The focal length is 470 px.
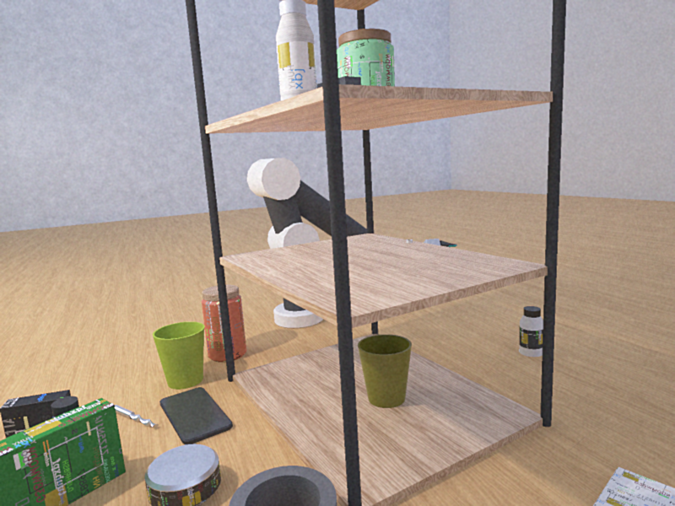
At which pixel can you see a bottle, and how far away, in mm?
(295, 51), 523 mm

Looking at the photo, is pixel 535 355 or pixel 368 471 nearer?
pixel 368 471

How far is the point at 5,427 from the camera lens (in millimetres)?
662

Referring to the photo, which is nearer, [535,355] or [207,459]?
[207,459]

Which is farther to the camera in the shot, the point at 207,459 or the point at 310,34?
the point at 207,459

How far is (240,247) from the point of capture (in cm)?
220.7

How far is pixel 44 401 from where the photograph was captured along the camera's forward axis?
67.0 centimetres

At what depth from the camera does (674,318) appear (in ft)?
3.329

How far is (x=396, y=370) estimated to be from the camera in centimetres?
68.0

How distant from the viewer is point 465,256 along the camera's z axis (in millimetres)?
691

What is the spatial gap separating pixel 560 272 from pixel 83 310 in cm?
142.1

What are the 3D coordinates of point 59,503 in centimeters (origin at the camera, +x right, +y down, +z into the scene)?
(-32.3, 29.2, 54.1)

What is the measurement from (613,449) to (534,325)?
0.287m

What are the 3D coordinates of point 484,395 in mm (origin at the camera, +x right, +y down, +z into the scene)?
(227, 220, 718)

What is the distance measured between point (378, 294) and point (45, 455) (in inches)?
16.41

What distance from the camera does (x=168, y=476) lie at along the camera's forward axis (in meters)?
0.537

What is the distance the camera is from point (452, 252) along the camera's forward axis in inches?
28.57

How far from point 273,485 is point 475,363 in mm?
479

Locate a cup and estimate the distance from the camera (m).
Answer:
(181, 353), 0.801 m

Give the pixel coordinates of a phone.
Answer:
[195,415]
